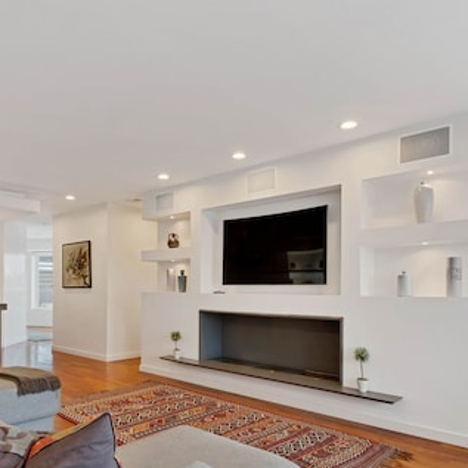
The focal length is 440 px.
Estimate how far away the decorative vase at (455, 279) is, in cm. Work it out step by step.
Edge pixels: (454, 256), (454, 296)
Physical span ≈ 32.8 cm
Apparent span = 296 − 256 = 40 px
Distance from the camera = focal length × physical span / apparent span = 440 × 32.8 / 40 = 360.8 cm
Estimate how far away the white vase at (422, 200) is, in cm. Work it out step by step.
Edge pixels: (424, 182), (424, 223)
Physical span ≈ 34.5 cm
Apparent span = 223 − 182 = 41 px
Distance from the camera = focal length × physical span / apparent span = 440 × 34.5 / 41 = 370.2 cm
